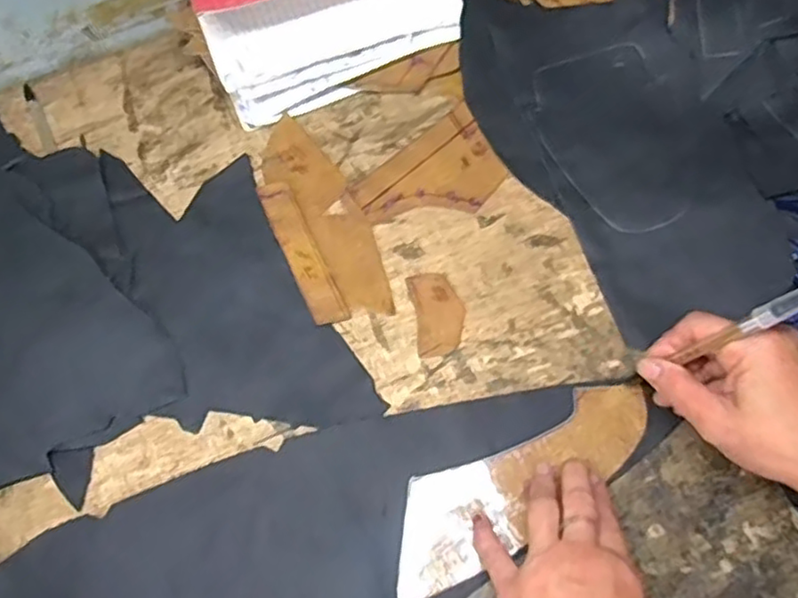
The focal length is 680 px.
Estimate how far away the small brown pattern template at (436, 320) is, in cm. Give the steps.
Endpoints: (428, 273), (442, 357)
True span ≈ 5.8 cm
Apparent span = sqrt((442 - 428)^2 + (357 - 273)^2) = 85 px
Depth = focal length * true span / apparent span = 680 * 5.8 / 85 = 46.4 cm
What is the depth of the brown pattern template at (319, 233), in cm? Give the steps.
Endpoints: (286, 117), (374, 315)
True span ≈ 15.7 cm
Apparent span = sqrt((374 - 286)^2 + (315 - 117)^2) = 217 px
Depth = focal length * true span / apparent span = 680 * 15.7 / 217 = 49.2 cm
